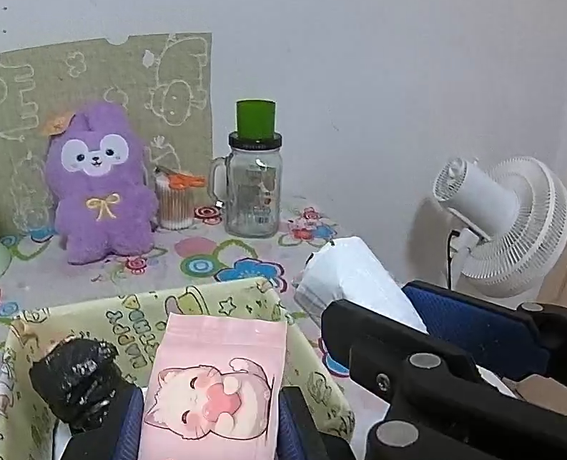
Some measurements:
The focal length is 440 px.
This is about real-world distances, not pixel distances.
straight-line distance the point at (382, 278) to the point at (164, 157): 58.4 cm.
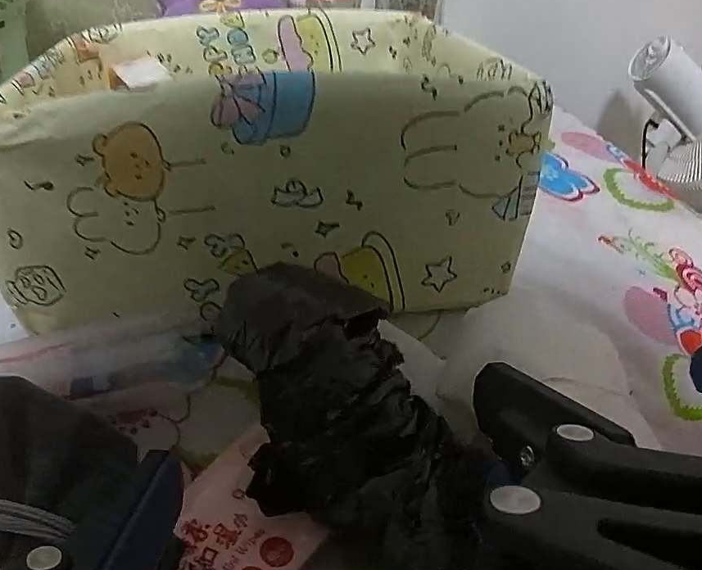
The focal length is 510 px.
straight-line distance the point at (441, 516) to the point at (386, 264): 9.4 cm.
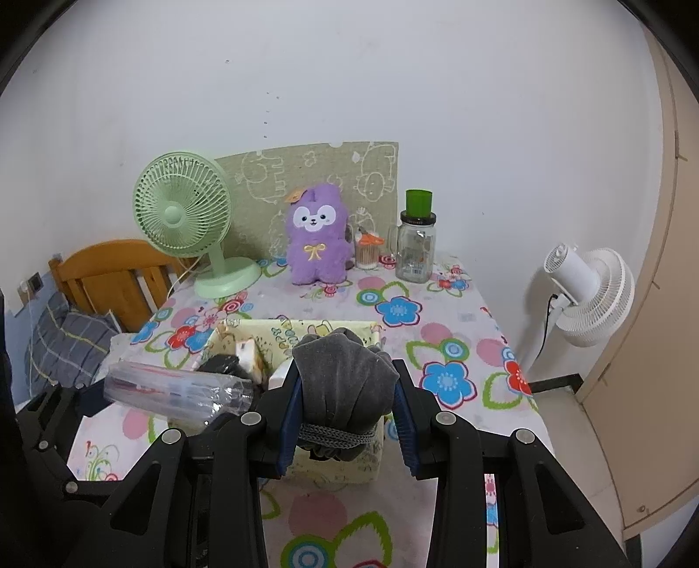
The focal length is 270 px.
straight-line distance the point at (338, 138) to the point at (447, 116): 25.6 cm.
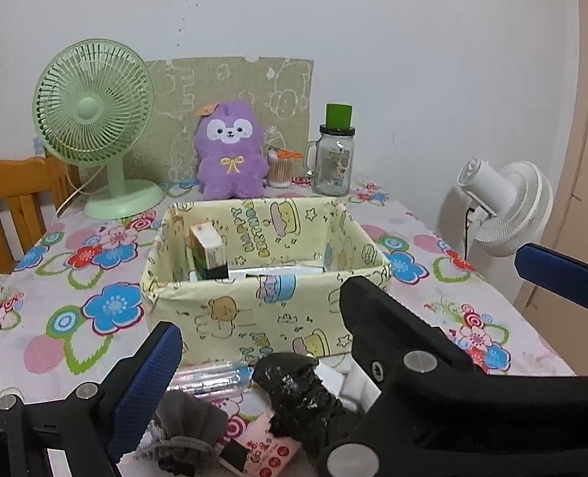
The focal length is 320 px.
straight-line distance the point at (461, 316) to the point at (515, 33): 96.6 cm.
